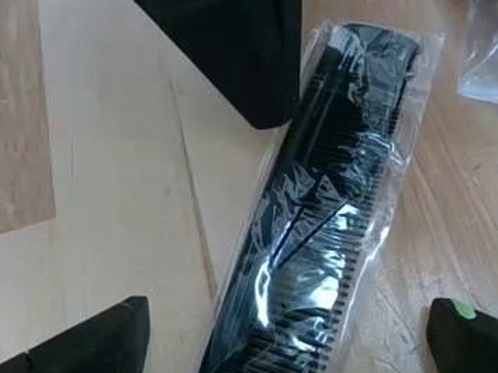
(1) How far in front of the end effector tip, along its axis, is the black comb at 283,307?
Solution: Around 0.8 centimetres
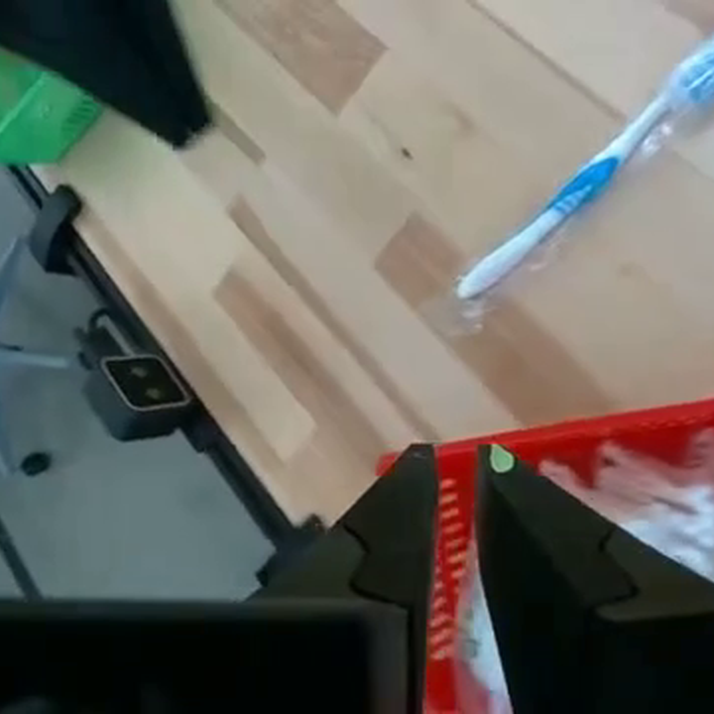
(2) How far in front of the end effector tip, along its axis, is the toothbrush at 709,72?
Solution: Around 19.5 centimetres
